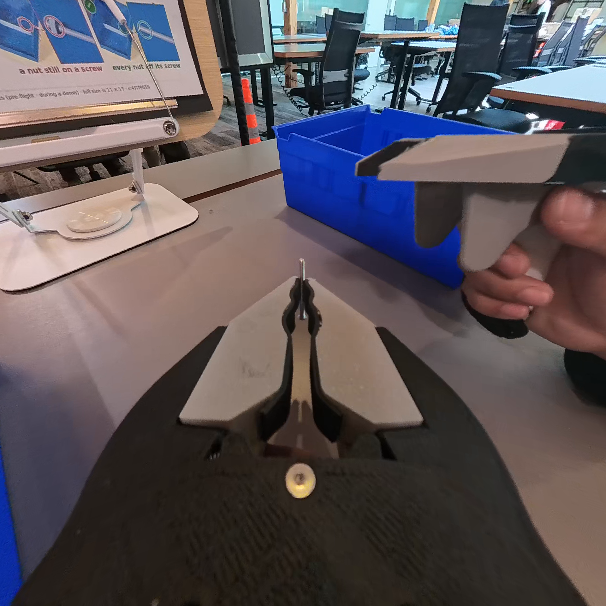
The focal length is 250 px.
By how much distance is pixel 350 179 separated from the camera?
28.0 centimetres

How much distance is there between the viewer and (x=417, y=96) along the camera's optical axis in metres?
4.09

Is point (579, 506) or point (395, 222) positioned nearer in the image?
point (579, 506)

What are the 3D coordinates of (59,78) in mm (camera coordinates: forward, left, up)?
(199, 190, 176)

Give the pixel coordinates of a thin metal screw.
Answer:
[301,272]

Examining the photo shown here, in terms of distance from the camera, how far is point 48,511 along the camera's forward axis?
145 millimetres

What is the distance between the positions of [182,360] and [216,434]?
29 millimetres

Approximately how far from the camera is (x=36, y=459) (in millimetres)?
162

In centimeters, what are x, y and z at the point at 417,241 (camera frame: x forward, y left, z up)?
(16.0, -7.2, 3.8)

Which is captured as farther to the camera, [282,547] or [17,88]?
[17,88]

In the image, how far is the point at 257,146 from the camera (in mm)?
577

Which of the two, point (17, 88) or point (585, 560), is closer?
point (585, 560)

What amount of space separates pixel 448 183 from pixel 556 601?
15.6cm

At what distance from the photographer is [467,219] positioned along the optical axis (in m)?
0.12

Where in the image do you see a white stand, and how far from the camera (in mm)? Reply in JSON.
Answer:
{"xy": [98, 226], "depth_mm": 323}

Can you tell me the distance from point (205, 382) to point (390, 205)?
0.845 feet

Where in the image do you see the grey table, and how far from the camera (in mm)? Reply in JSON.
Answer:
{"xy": [163, 311], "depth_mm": 247}

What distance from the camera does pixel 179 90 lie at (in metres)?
0.25

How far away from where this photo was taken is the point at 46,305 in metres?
0.25

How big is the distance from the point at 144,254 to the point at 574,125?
5.900ft

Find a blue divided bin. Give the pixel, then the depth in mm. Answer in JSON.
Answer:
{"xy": [341, 183], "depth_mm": 293}
